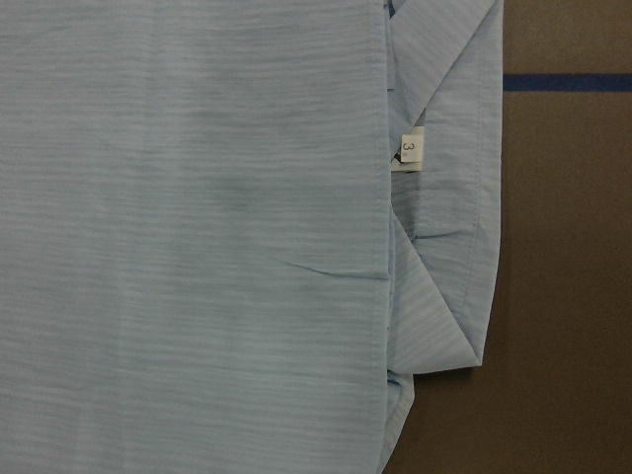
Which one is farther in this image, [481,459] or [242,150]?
[242,150]

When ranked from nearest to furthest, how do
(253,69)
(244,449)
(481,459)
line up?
(481,459)
(244,449)
(253,69)

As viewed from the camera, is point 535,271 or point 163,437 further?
point 163,437

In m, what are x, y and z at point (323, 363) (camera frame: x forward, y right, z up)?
(0.246, 0.003, -0.069)

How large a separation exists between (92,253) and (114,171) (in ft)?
0.171

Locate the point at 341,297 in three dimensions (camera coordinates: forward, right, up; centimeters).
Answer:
(24.8, 1.3, -3.4)

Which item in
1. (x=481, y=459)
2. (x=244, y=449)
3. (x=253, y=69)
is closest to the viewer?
(x=481, y=459)

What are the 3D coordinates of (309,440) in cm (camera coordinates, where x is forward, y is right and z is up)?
(24.3, -0.4, -10.9)

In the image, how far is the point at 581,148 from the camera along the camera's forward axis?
237mm

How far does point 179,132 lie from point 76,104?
0.250 ft

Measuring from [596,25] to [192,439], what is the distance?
31.6cm

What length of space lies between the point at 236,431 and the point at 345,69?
0.213 meters

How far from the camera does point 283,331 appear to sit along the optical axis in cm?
25.3

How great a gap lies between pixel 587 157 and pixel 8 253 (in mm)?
343

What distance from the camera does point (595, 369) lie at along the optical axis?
224 millimetres

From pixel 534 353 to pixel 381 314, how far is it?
7.8 centimetres

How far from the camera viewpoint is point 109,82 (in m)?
0.290

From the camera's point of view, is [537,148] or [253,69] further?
[253,69]

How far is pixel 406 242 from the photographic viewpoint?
0.247 meters

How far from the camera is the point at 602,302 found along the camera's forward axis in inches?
8.93

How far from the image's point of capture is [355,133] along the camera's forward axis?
0.258 m

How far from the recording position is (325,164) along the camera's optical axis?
260 millimetres

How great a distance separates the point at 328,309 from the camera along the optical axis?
249 millimetres
